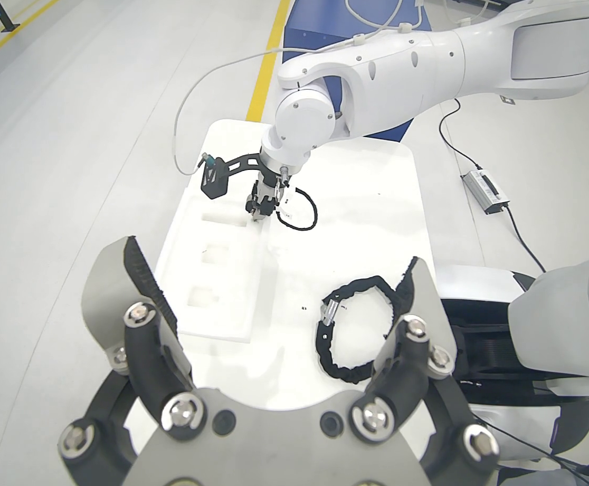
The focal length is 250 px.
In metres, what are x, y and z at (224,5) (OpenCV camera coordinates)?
(-0.691, -2.380, 2.379)

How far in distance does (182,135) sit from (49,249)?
3.084 feet

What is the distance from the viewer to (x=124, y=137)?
1.46 metres

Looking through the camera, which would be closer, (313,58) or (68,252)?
(313,58)

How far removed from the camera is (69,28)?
201.7 cm

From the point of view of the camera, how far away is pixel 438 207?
1.48 meters

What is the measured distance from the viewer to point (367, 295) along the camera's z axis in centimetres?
53.0

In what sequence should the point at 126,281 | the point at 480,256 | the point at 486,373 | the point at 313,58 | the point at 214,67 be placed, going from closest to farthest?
the point at 126,281
the point at 313,58
the point at 486,373
the point at 480,256
the point at 214,67

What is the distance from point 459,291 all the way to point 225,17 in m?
2.95

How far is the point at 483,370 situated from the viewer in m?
0.78

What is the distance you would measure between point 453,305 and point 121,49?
2843 mm

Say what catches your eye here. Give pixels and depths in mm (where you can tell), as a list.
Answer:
- chain lock (352, 326)
- power adapter (486, 191): 1483 mm
- foam block (221, 279): 473 mm

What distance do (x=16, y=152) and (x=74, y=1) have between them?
2348 mm

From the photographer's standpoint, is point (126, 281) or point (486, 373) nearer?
point (126, 281)

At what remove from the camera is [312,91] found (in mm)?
292

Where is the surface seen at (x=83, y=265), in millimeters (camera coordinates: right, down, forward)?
(-970, 101, 1075)

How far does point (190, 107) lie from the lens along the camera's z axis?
1.64m

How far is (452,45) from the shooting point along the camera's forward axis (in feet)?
0.90
